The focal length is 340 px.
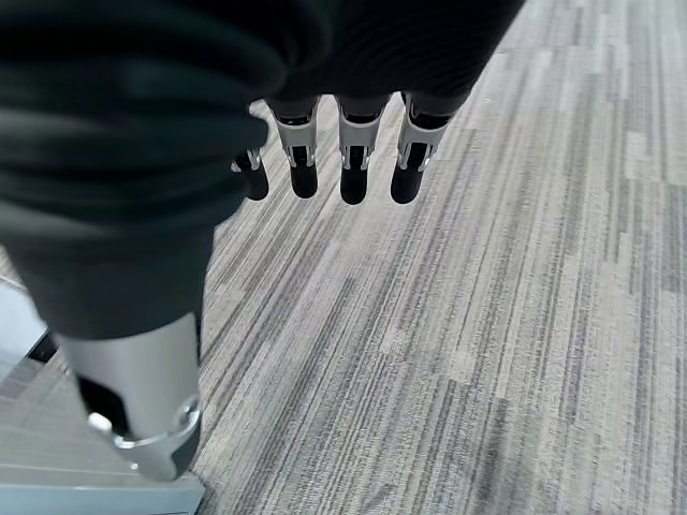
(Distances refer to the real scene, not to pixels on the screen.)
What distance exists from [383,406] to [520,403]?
0.17 meters

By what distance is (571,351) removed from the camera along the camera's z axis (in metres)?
0.44

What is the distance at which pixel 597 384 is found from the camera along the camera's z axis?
1.350 ft

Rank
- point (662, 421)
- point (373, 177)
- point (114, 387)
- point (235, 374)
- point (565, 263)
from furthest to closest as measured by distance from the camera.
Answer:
1. point (373, 177)
2. point (235, 374)
3. point (565, 263)
4. point (662, 421)
5. point (114, 387)

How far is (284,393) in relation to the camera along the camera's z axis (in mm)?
539

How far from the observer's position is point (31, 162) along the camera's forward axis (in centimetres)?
4.2

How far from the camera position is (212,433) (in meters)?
0.55

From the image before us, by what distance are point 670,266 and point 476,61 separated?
0.57 metres

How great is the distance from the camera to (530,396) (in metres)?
0.43

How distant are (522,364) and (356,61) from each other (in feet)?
1.58

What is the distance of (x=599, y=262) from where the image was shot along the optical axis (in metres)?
0.48

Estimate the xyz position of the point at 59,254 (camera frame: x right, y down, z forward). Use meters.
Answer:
(-0.038, -0.003, 0.048)

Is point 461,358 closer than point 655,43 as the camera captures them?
Yes

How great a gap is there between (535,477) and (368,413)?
8.06 inches

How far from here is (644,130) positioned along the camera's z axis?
56.6cm

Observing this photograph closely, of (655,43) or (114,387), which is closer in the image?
(114,387)

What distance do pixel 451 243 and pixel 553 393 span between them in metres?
0.26

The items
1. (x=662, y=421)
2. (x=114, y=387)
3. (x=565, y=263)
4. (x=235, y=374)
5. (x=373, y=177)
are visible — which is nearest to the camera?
(x=114, y=387)

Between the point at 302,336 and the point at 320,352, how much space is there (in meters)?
0.05

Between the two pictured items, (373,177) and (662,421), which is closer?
(662,421)

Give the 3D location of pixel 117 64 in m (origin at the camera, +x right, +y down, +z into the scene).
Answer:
(-0.025, -0.025, 0.040)

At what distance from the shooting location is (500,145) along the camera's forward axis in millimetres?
651

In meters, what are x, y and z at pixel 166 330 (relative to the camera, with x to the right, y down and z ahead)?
(-0.030, 0.011, 0.063)
